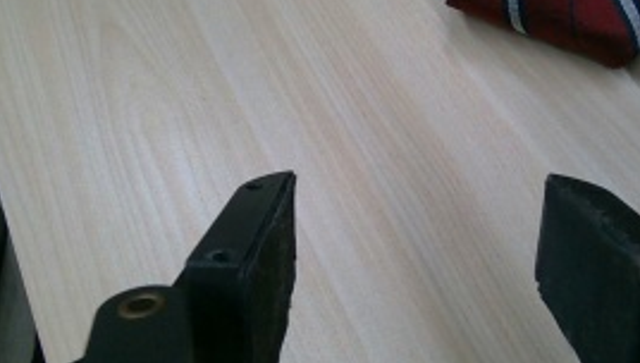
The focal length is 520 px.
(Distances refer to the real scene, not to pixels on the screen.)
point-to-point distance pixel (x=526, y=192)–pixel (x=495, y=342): 5.0 centimetres.
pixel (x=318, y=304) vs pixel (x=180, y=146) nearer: Pixel (x=318, y=304).
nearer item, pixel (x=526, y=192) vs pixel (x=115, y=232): Pixel (x=526, y=192).
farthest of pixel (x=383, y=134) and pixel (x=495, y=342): Pixel (x=383, y=134).
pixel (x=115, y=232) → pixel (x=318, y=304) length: 8.6 centimetres.
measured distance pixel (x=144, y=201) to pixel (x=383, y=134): 9.6 centimetres.
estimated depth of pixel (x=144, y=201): 20.7 centimetres.
